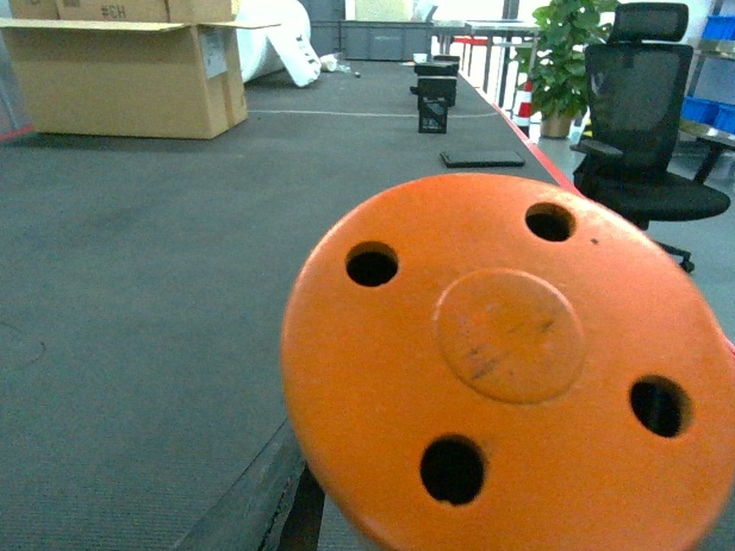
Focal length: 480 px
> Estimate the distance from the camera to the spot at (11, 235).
roughly 0.696 m
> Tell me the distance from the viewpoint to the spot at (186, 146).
roughly 1.102 m
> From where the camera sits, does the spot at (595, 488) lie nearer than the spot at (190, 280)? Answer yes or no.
yes
